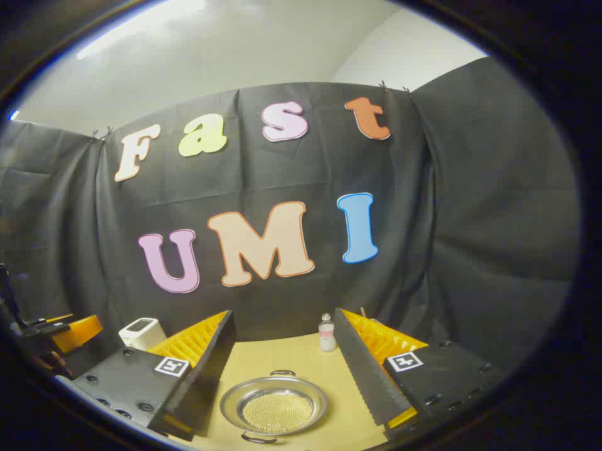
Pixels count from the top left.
Measure the table located at (x=281, y=354) to the spot at (x=284, y=158), straight line. Answer in centimeters. Number only.
85.6
Checking: how far is the table located at (x=281, y=354) from my camera right now in centimeters? Number only.
62.1
what depth is the spot at (x=318, y=128) at
Answer in centimeters. Number only.
75.1
Find the distance between the spot at (x=165, y=267) and the camera. Answer in centimeters. Number only.
64.9
What is the distance between the camera and the spot at (x=318, y=346) in centimeters? Number only.
65.3
Tell me if the spot at (x=323, y=94) is nearer to the camera than 60 cm. True or false?
false
how far away is the spot at (x=328, y=185) from the camera in this shot
Answer in centimeters. Number only.
75.7
